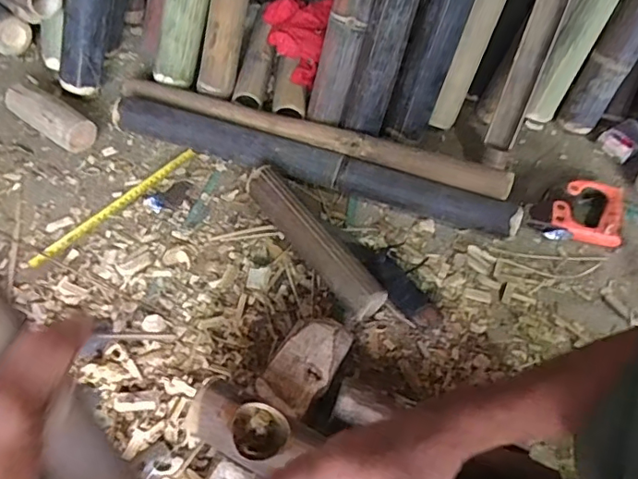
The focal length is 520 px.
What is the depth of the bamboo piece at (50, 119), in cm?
85.9
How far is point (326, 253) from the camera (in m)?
0.717
